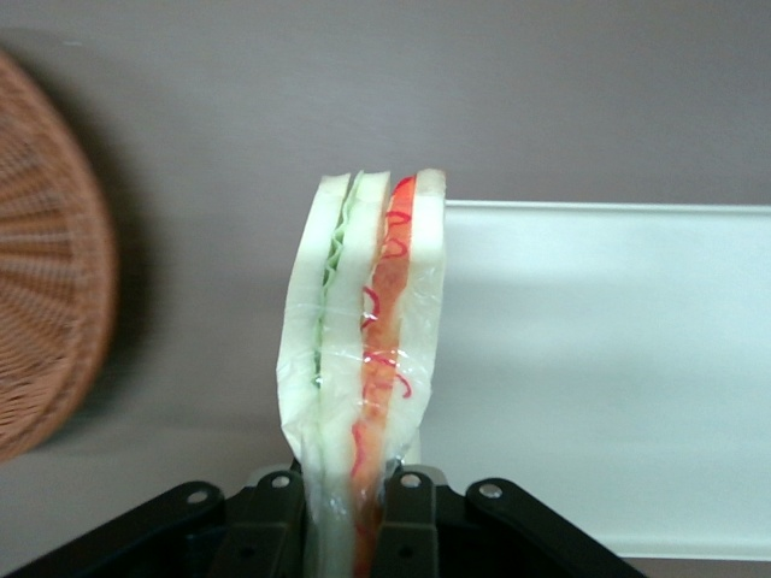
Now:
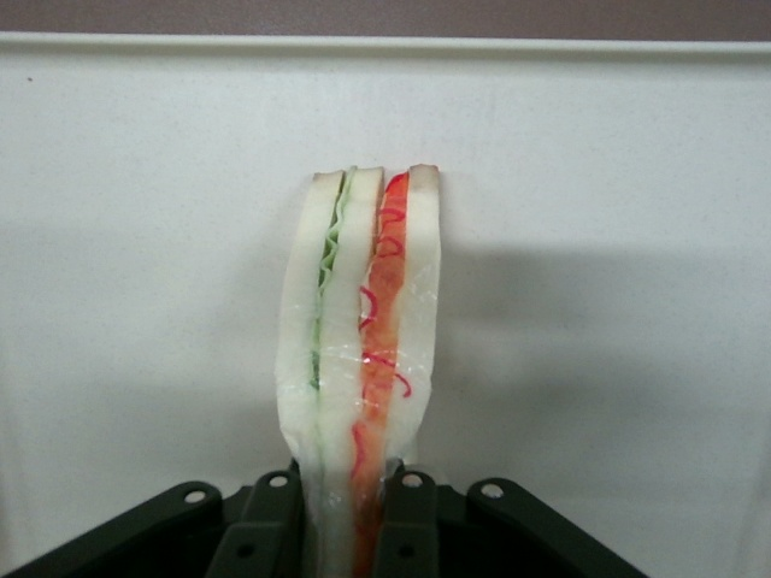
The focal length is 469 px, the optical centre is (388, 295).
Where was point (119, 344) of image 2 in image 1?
[464, 372]
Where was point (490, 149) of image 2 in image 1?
[700, 258]
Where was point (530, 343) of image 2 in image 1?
[714, 367]
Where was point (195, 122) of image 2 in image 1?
[533, 242]
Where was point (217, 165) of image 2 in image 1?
[542, 266]
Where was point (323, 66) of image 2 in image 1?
[610, 213]
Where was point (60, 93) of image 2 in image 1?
[456, 226]
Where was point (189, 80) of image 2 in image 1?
[533, 219]
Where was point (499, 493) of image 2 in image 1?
on the gripper
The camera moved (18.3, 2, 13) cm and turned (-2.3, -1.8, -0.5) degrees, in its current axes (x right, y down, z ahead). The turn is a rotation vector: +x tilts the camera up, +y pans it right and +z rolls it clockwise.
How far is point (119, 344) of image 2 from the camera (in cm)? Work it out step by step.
Match in image 1: (464, 372)
Lens distortion: small
Corrected for the turn = (464, 372) rotated by (2.3, 1.8, 0.5) degrees = (478, 354)
Disparity in x = 478 - 119 = 359 px
Pixels from centre = 478 - 388 = 90 px
Depth = (focal length · move right - pixels from centre · move ahead) / disparity = (469 · 18.3 - 90 · 13) / 359 = (8582.7 - 1170) / 359 = 7412.7 / 359 = 20.6 cm
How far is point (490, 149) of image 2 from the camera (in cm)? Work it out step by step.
Match in image 1: (700, 258)
Lens distortion: small
Corrected for the turn = (700, 258) rotated by (2.3, 1.8, 0.5) degrees = (723, 241)
Disparity in x = 723 - 490 = 233 px
Pixels from centre = 723 - 388 = 335 px
Depth = (focal length · move right - pixels from centre · move ahead) / disparity = (469 · 18.3 - 335 · 13) / 233 = (8582.7 - 4355) / 233 = 4227.7 / 233 = 18.1 cm
